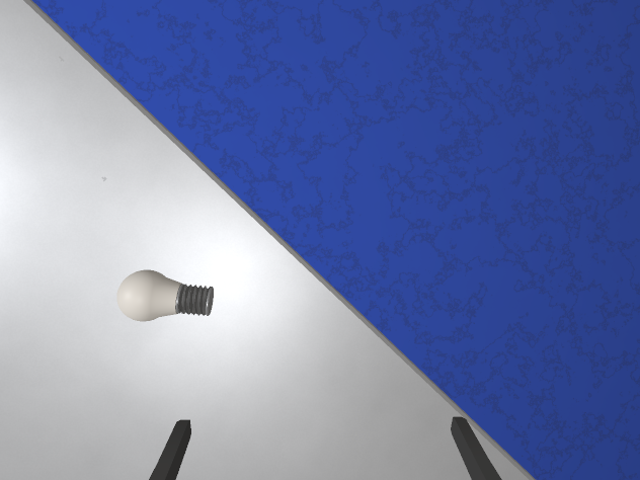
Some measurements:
Say which is nearer to the lens: the bulb at <161, 297> or pixel <323, 120>.
[A] the bulb at <161, 297>
[B] pixel <323, 120>
-> A
Out of pixel <481, 120> and pixel <227, 350>, which one is the farther away?
[A] pixel <227, 350>
[B] pixel <481, 120>
-> B
What is the true 3D distance from the bulb at <161, 297> to pixel <481, 120>?
[A] 564 mm
[B] 843 mm
[C] 378 mm
-> B
whats closer to the camera pixel <287, 398> or pixel <297, 115>
[A] pixel <297, 115>
[B] pixel <287, 398>
-> B
Okay, pixel <229, 259> versus pixel <405, 51>: which one's closer to the camera?
[A] pixel <229, 259>
[B] pixel <405, 51>
-> A
How far from pixel <227, 350> is pixel <229, 259>?
[A] 98 mm
[B] 67 mm
[C] 31 mm
[D] 46 mm
-> D
